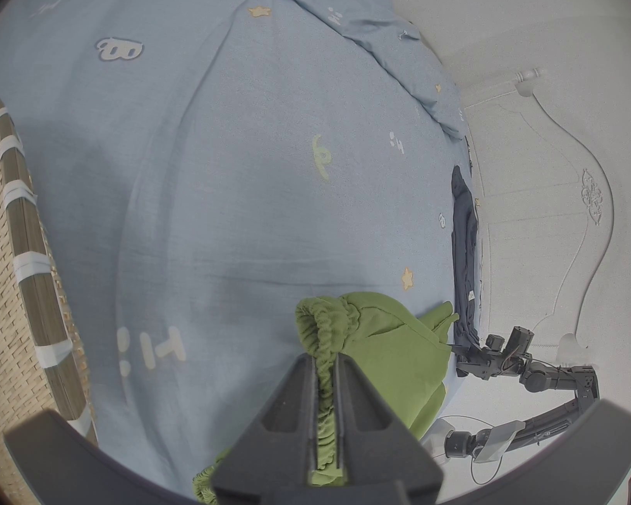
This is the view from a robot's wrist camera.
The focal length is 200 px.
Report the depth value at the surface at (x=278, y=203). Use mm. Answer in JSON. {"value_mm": 174}
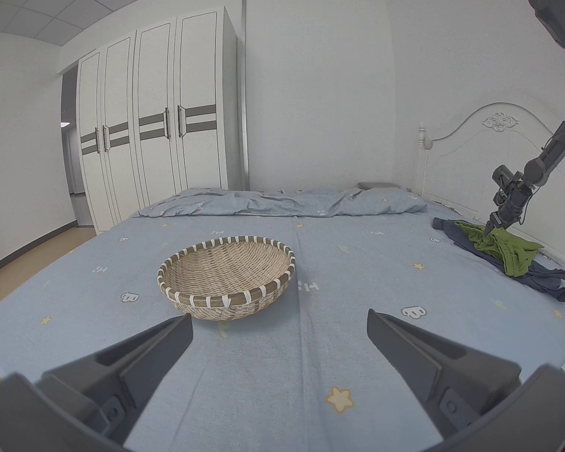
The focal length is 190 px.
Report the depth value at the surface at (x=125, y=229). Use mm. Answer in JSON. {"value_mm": 759}
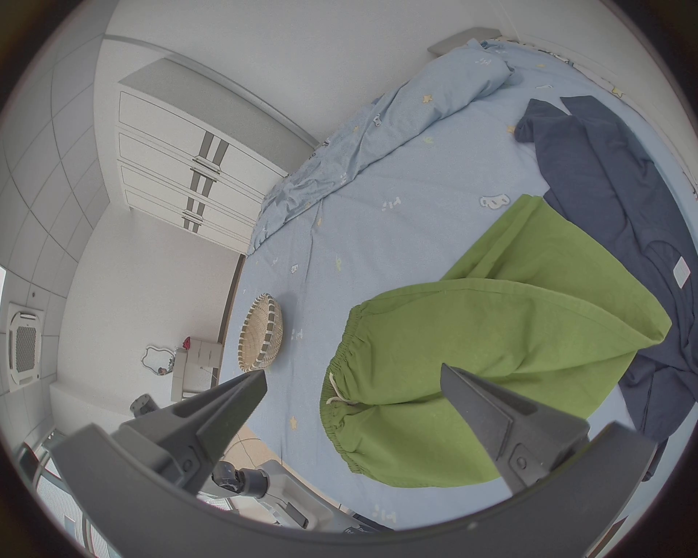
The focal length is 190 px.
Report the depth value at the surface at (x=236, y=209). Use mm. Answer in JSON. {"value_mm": 1534}
